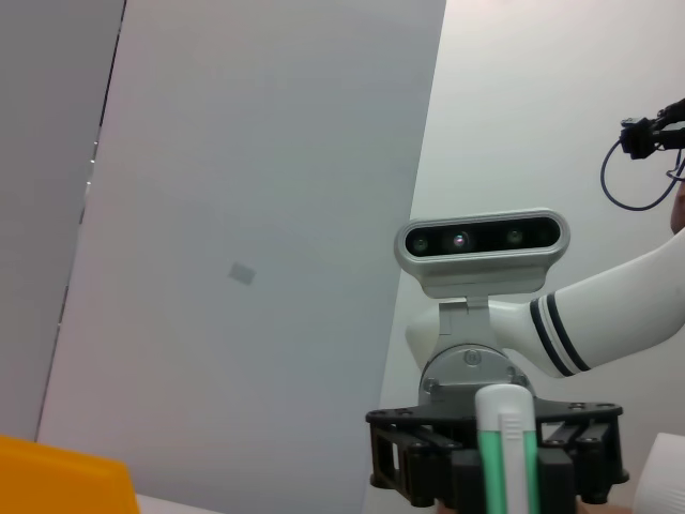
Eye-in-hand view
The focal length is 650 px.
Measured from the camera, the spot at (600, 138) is 2.43 metres away.
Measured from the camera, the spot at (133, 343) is 0.79 metres away.
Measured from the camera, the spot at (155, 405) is 0.79 metres away.
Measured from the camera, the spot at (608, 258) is 2.51 metres away.
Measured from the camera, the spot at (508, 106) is 2.45 metres away.
